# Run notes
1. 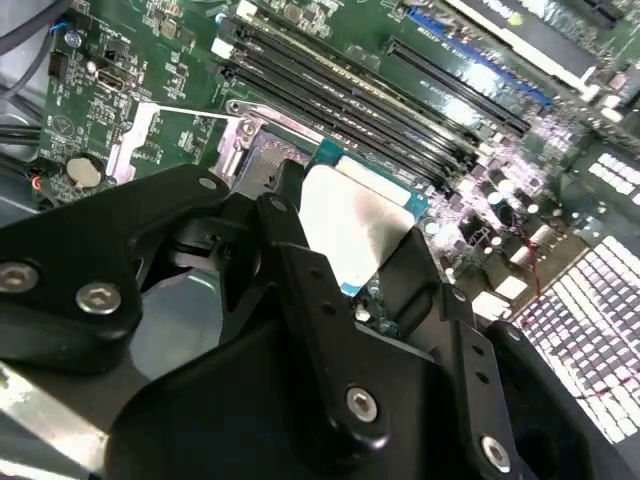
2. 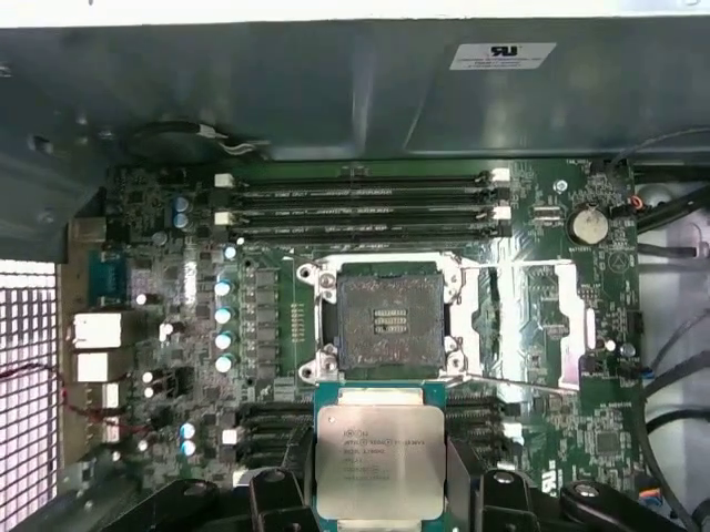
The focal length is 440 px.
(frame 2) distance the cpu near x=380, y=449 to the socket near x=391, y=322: 11.5 centimetres
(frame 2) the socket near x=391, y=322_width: 6.1 centimetres
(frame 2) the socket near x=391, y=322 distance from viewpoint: 25.8 centimetres
